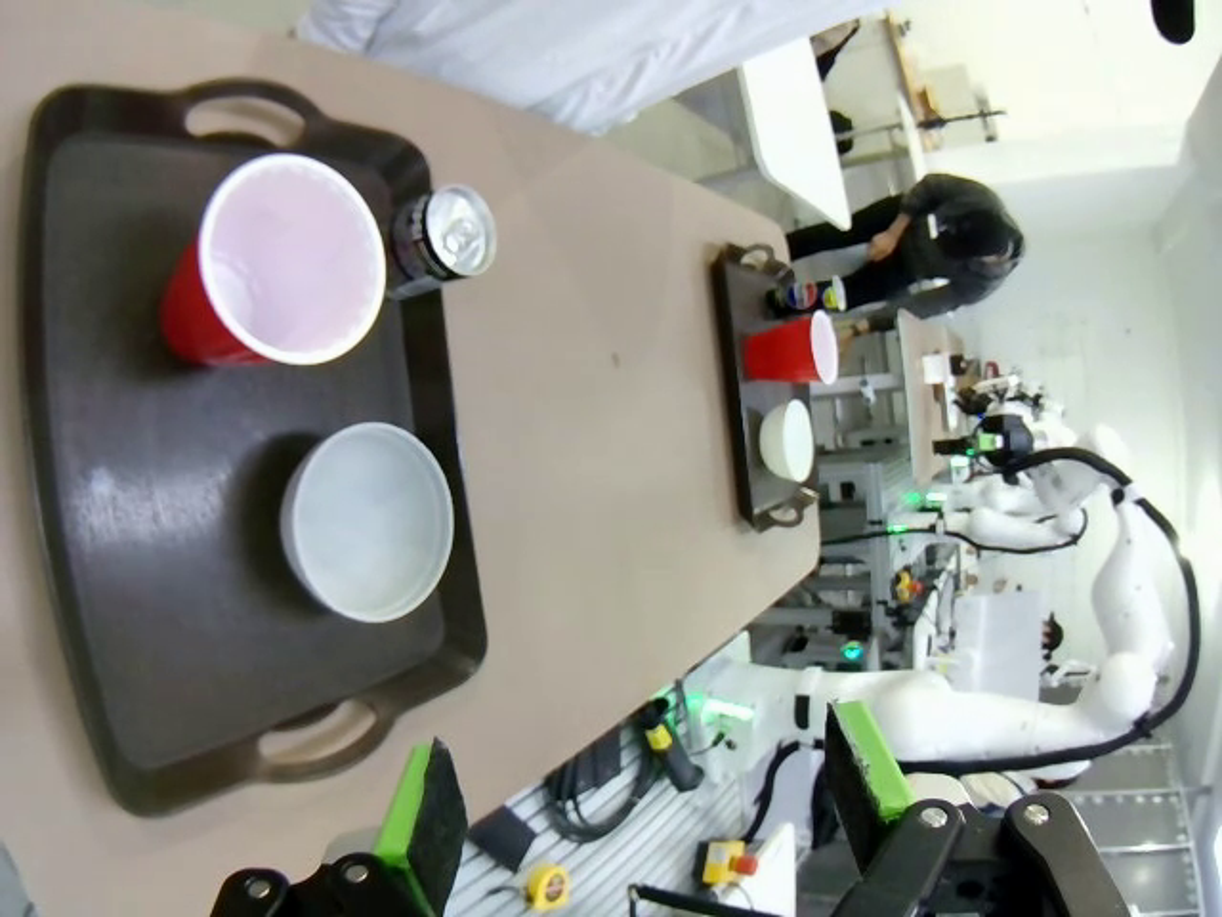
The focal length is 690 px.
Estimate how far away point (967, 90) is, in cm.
387.4
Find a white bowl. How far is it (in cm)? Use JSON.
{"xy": [787, 434], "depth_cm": 92.6}
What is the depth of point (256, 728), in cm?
35.2
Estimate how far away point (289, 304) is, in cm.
35.0
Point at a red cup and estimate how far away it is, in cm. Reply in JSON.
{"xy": [795, 352], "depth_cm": 89.7}
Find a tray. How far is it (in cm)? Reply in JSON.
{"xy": [201, 650], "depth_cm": 32.9}
